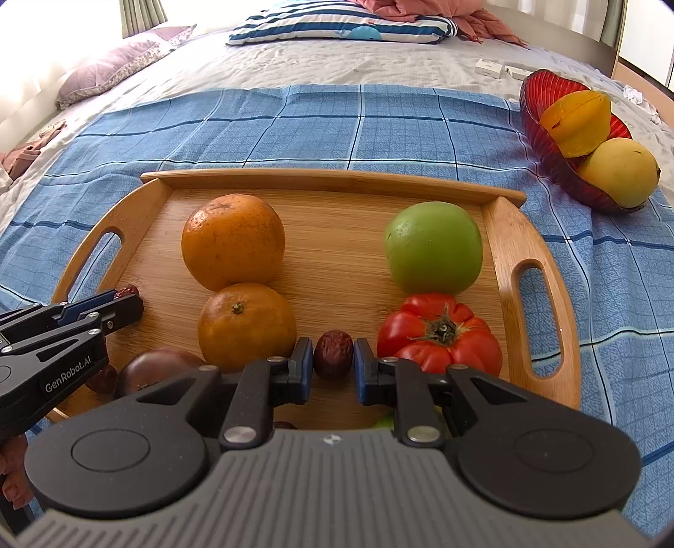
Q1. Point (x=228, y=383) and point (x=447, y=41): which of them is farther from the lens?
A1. The more distant is point (x=447, y=41).

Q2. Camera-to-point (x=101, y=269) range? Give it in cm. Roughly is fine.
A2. Depth: 23 cm.

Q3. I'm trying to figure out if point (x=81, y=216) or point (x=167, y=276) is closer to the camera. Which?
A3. Point (x=167, y=276) is nearer the lens.

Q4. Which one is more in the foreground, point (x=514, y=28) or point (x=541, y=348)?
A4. Should be point (x=541, y=348).

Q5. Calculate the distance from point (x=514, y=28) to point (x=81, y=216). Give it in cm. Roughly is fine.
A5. Roughly 169 cm in a straight line.

